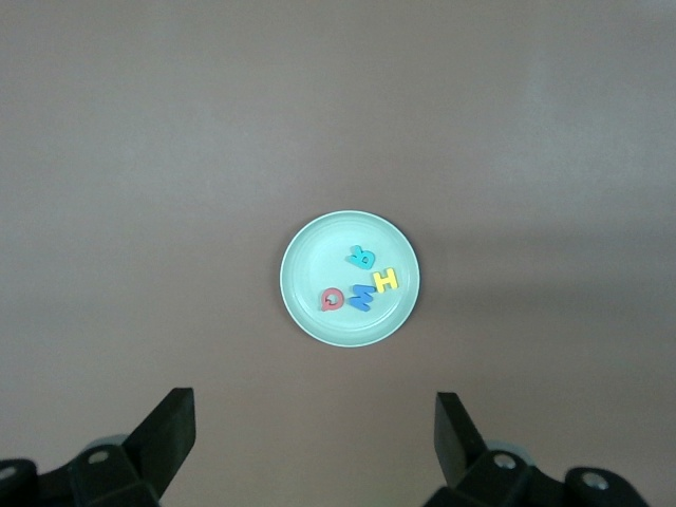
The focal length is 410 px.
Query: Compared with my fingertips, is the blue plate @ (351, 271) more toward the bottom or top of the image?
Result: top
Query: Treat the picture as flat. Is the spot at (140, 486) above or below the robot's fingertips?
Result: below
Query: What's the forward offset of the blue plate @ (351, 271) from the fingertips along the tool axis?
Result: 444 millimeters
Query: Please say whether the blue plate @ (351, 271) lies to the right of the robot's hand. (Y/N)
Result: Y
